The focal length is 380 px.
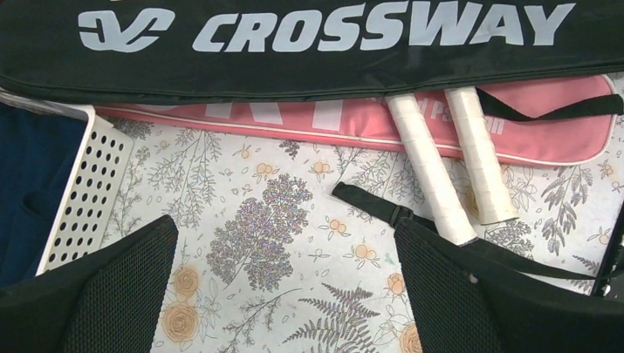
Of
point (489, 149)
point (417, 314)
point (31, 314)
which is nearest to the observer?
point (31, 314)

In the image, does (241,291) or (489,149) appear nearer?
(489,149)

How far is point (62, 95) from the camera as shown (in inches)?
12.81

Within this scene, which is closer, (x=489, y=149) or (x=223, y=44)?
(x=489, y=149)

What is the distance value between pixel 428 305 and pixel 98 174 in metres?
0.35

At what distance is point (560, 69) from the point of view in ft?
1.13

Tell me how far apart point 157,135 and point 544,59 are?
0.39 meters

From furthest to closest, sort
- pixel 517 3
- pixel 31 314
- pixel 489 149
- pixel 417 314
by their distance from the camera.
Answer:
pixel 517 3 > pixel 489 149 > pixel 417 314 > pixel 31 314

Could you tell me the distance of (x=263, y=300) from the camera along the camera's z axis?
37.1cm

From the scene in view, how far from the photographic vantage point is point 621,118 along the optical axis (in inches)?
14.38

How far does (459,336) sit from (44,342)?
0.303 feet

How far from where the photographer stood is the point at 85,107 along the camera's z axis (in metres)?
0.34

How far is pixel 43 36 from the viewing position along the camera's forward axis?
37.4 cm

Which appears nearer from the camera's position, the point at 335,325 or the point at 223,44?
the point at 335,325

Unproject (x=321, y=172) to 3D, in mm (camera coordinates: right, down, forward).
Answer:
(9, -4, 387)

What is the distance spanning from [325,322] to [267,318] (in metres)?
0.06

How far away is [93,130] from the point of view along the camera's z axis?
34.1cm

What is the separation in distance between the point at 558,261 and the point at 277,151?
0.932 ft

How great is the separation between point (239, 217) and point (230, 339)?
121 millimetres

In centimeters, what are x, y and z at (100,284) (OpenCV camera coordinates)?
(-5.0, 2.6, 8.6)

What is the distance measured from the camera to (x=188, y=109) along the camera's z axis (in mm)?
397

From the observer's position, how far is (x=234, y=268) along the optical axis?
37.9 centimetres

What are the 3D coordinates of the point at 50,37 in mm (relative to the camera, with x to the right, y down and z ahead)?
(-275, -146, 376)
